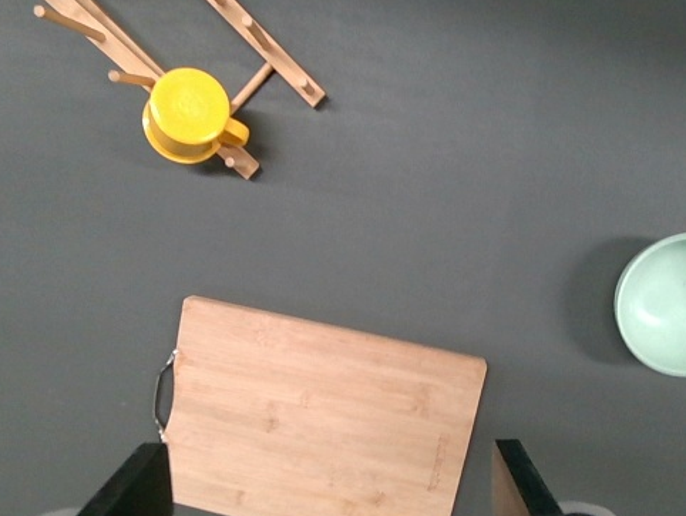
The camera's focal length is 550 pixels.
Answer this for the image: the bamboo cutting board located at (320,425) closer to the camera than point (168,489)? no
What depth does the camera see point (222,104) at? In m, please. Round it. Looks like 0.49 m.
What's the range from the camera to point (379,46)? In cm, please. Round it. It's roughly 56 cm from the lens.
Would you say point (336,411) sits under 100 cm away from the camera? yes
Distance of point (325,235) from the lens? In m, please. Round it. Roughly 0.59 m.
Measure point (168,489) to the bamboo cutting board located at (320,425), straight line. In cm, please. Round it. Roughly 46 cm in a straight line.
